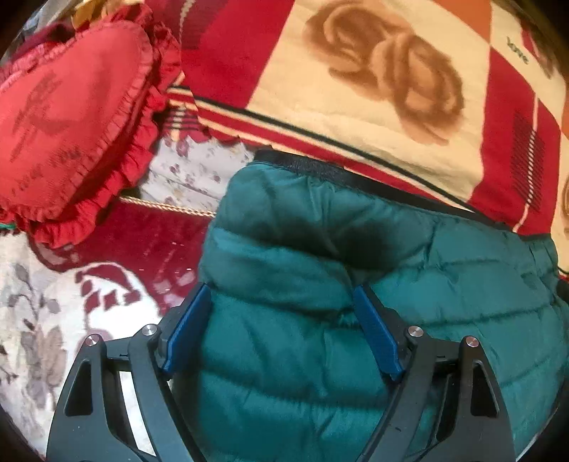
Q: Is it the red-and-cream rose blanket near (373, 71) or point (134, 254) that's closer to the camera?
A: The red-and-cream rose blanket near (373, 71)
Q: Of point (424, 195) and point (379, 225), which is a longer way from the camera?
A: Point (424, 195)
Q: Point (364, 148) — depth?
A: 19.1 cm
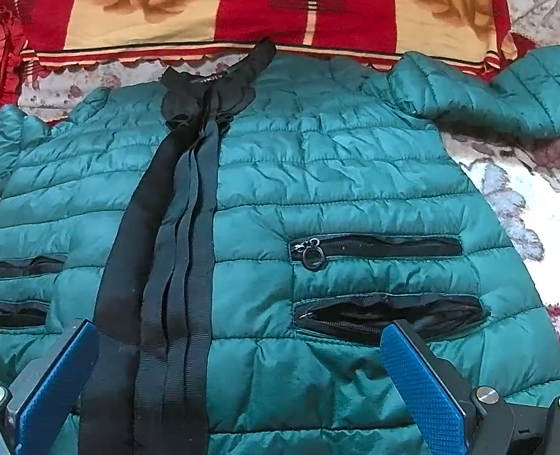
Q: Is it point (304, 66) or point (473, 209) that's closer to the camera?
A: Point (473, 209)
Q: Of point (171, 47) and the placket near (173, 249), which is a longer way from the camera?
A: Point (171, 47)
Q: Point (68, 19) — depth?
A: 40.8 cm
